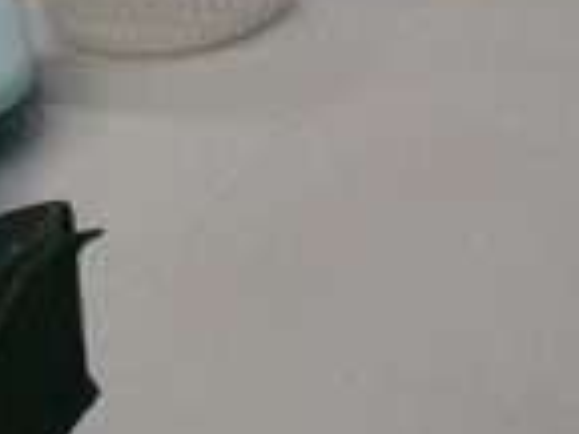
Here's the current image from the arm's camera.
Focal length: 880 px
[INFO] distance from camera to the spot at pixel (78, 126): 34.6 centimetres
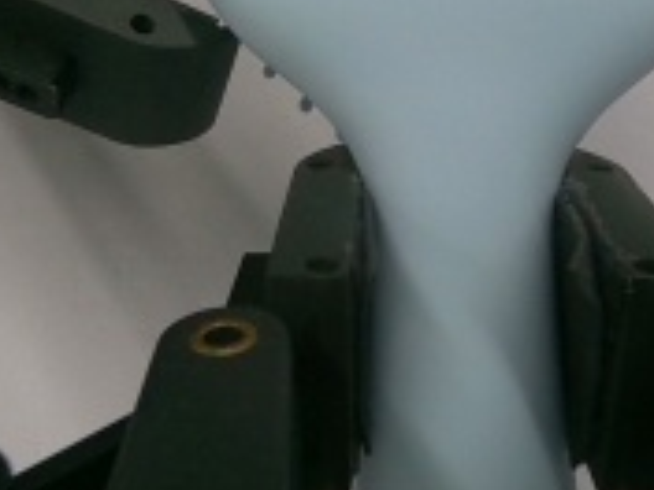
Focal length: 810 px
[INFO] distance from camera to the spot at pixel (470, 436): 8.3 centimetres
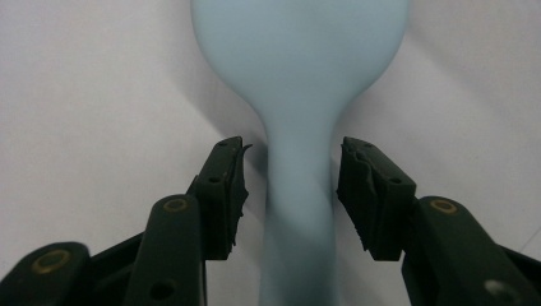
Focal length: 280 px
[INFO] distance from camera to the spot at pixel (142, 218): 11.2 centimetres
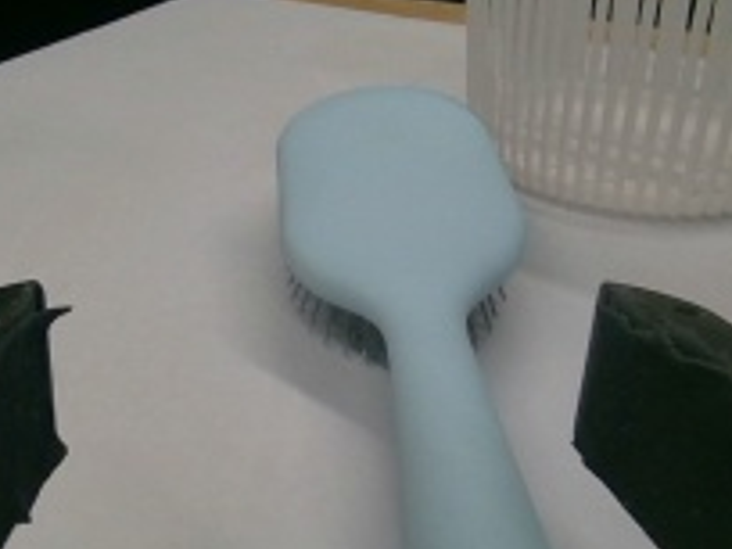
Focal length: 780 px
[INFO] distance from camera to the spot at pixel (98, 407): 21.5 centimetres
